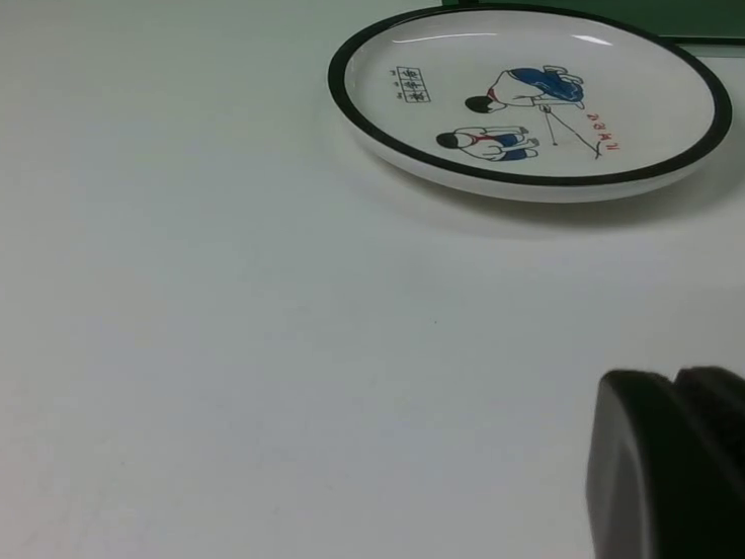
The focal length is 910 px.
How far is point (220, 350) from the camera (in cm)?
32.3
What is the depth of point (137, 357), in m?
0.32
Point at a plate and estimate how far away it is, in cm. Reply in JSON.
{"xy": [526, 101], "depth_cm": 46.2}
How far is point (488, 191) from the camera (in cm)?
37.6
